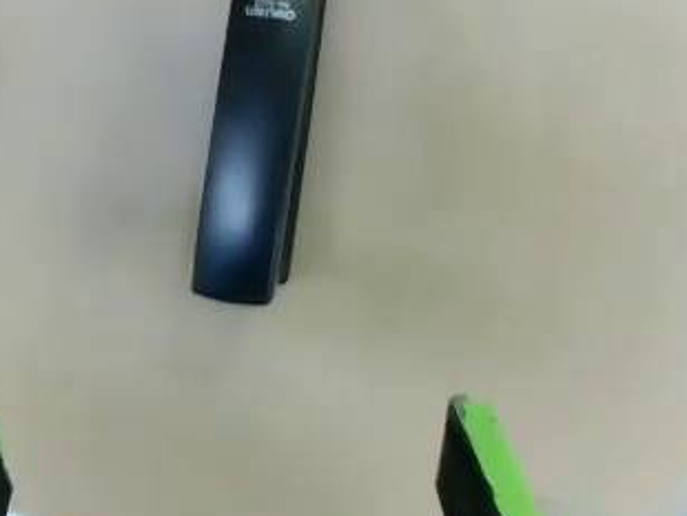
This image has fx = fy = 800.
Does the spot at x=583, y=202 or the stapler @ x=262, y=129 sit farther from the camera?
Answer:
spot at x=583, y=202
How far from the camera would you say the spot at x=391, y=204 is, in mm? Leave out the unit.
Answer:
308
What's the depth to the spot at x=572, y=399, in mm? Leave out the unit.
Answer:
334
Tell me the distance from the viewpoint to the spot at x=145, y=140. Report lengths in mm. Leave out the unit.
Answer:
302
